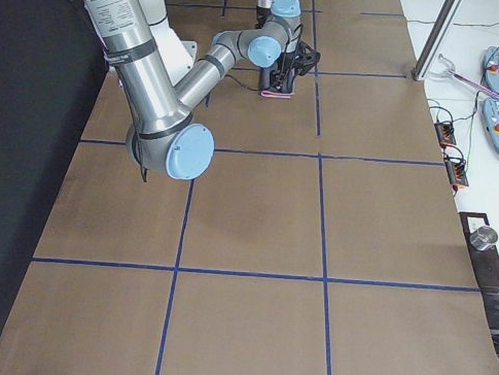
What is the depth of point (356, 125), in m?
1.311
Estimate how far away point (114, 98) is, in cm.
138.3
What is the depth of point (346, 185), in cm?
117.2
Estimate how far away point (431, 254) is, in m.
1.044
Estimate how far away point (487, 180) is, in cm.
130.5
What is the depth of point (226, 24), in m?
1.637
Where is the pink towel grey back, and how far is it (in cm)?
(281, 95), 139.4 cm
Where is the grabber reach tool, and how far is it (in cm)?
(448, 67), 162.7 cm
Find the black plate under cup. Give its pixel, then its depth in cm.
(488, 266), 106.4 cm
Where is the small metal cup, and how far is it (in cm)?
(483, 238), 108.0 cm
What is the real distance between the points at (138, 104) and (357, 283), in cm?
71.1
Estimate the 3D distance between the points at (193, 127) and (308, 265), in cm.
52.2
